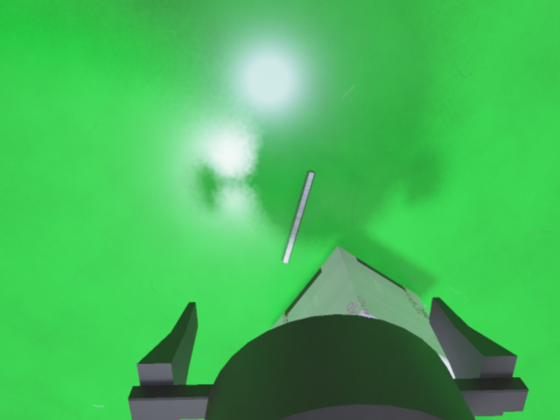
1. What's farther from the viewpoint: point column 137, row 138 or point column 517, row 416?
Point column 517, row 416
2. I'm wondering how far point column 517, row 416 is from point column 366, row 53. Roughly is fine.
~28 centimeters
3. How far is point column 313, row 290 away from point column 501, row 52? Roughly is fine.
~16 centimeters
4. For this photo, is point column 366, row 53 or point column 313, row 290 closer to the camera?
Point column 366, row 53
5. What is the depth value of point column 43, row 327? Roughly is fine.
~26 centimeters
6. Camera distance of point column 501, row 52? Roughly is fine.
~21 centimeters
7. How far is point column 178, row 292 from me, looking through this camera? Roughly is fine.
~26 centimeters
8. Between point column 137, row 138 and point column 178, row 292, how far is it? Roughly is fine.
~10 centimeters
